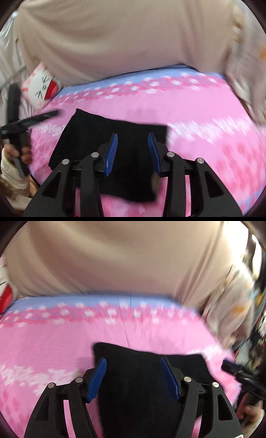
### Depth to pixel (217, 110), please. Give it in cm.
26.3

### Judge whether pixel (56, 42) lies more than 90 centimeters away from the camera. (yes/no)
No

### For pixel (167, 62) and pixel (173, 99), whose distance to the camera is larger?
pixel (167, 62)

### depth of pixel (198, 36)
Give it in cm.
29.0

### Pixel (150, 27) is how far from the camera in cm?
31.9

